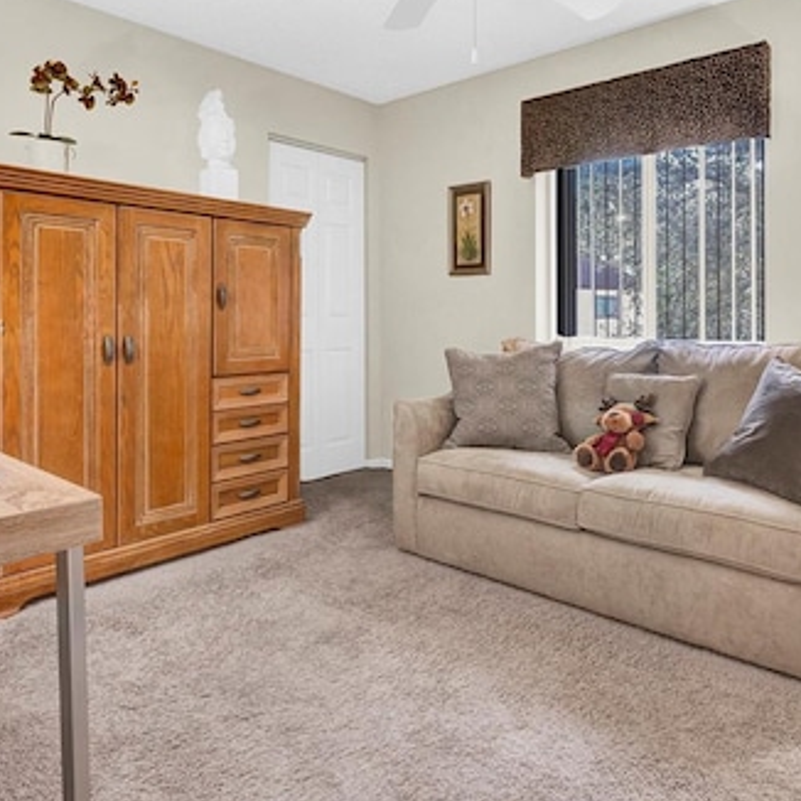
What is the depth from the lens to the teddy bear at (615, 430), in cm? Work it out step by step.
Edge pixels: (577, 465), (652, 396)
Real size across the line of sight ≈ 37.5 cm
Apparent size = sqrt((652 - 577)^2 + (465 - 396)^2) = 102 px
Focal length ≈ 720 px
Distance = focal length * real size / apparent size = 720 * 37.5 / 102 = 264.7 cm
